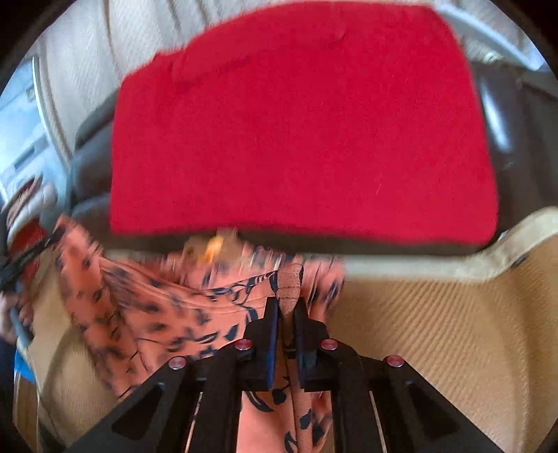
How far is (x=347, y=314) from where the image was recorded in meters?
0.254

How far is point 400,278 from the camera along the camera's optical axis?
0.282 m

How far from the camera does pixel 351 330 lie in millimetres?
236

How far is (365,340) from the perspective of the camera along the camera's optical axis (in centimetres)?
22.1

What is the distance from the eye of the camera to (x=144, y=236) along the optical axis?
0.420m

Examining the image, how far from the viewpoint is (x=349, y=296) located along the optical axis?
0.904 ft

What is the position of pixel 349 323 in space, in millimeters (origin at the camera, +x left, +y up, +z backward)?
(-85, -104, -243)

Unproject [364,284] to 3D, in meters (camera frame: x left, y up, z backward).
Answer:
(-0.119, -0.063, -0.287)

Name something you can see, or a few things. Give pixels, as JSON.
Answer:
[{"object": "cloth", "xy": [146, 307]}]

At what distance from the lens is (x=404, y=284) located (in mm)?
271

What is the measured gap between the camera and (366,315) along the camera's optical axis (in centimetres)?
24.8
